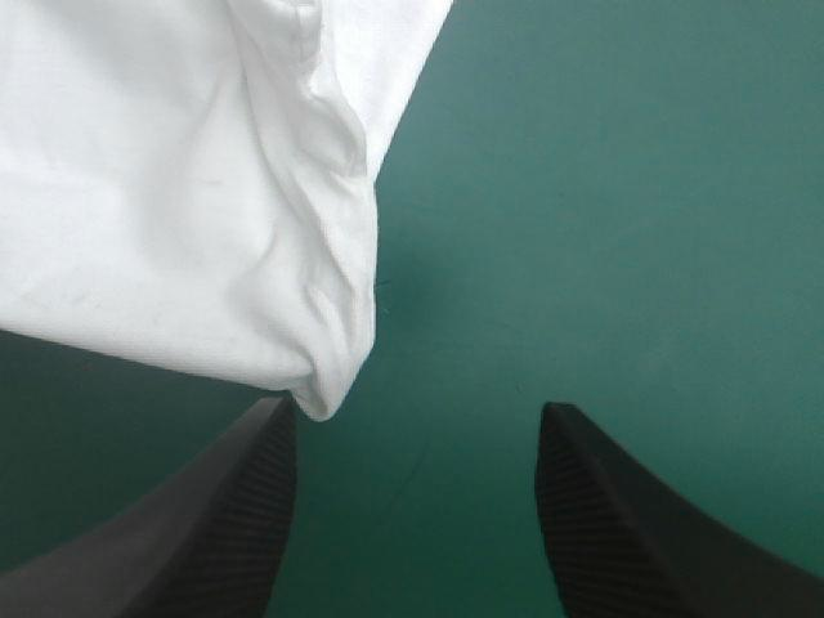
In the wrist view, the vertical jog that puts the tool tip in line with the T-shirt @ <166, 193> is 27 mm up.
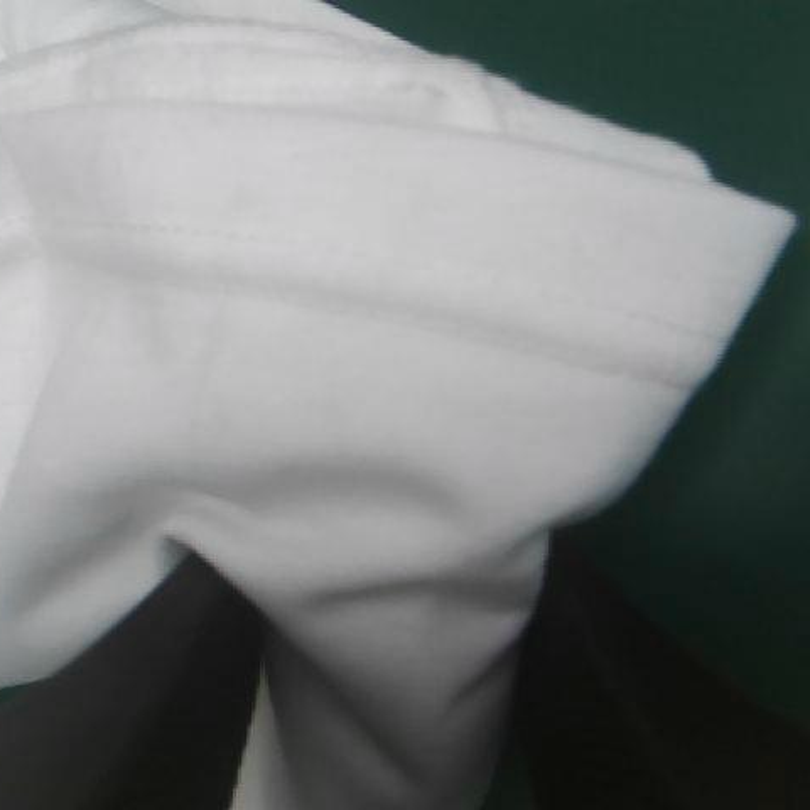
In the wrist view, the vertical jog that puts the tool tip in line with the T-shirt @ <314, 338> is 39 mm up.
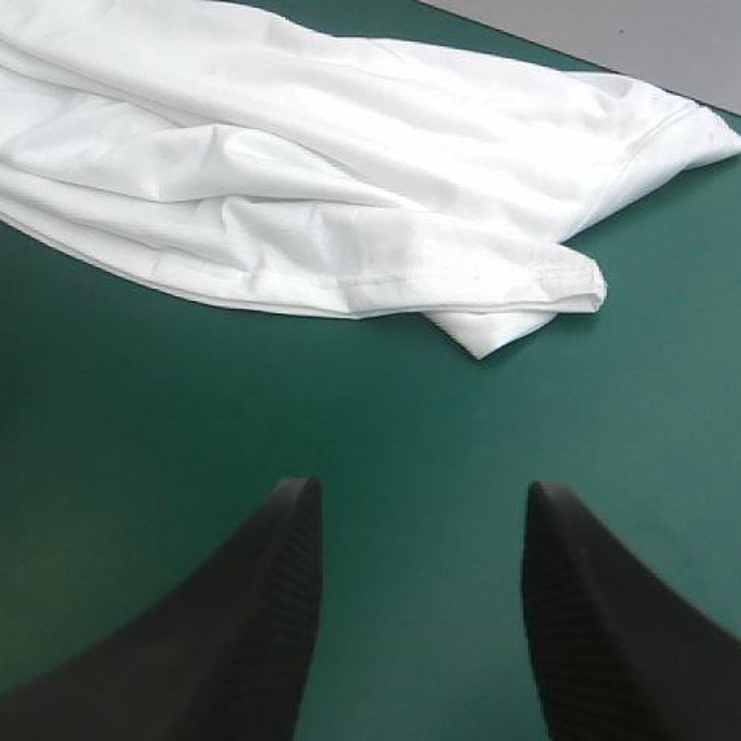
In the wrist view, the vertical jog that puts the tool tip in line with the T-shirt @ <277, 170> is 10 mm up.
